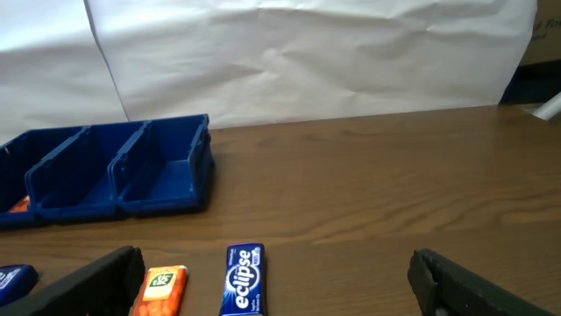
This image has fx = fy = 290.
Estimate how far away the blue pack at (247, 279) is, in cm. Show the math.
Physical size: about 3.7 cm
Endpoints: (225, 279), (266, 279)
Size in pixels = 266 - 225 = 41 px
Depth = focal length * physical size / size in pixels = 290 * 3.7 / 41 = 26.2 cm
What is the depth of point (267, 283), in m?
0.28
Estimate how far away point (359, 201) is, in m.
0.38
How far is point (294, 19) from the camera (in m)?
0.50
